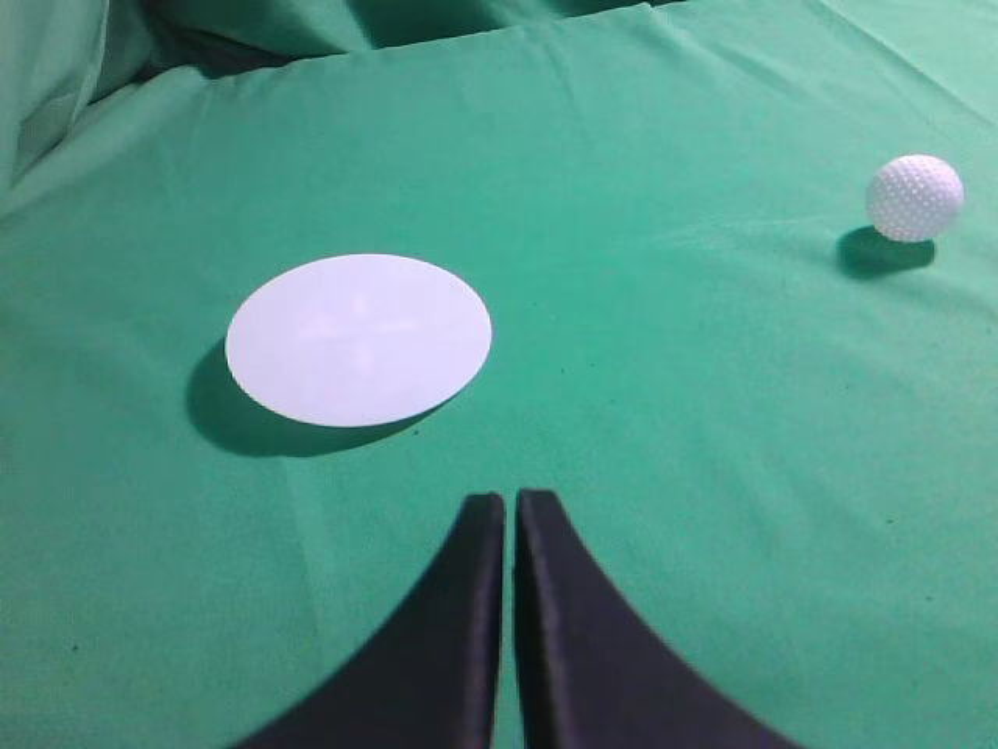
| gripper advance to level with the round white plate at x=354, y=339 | 0.223 m |
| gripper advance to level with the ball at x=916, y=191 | 0.237 m |
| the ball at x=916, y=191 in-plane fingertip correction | 0.177 m right and 0.016 m up |
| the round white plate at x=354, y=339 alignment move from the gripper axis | 0.069 m left and 0.047 m down |
